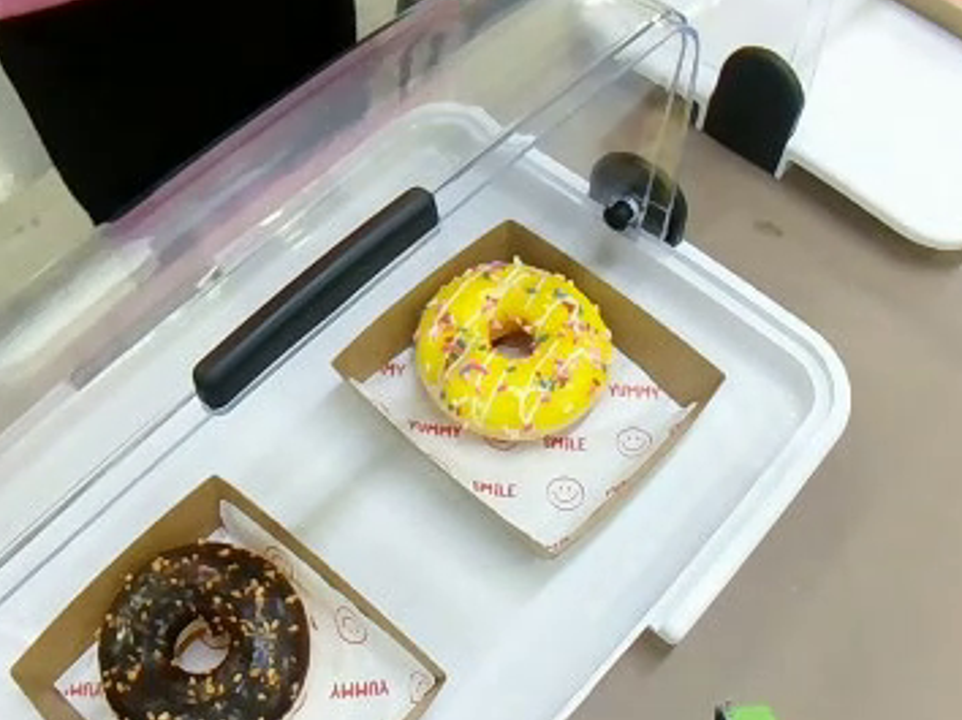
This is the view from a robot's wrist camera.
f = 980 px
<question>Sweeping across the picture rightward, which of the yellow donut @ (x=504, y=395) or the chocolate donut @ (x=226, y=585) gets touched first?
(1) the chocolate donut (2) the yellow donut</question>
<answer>(1)</answer>
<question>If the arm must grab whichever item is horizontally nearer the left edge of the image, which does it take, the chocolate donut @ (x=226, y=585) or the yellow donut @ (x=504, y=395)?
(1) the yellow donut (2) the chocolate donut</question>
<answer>(2)</answer>
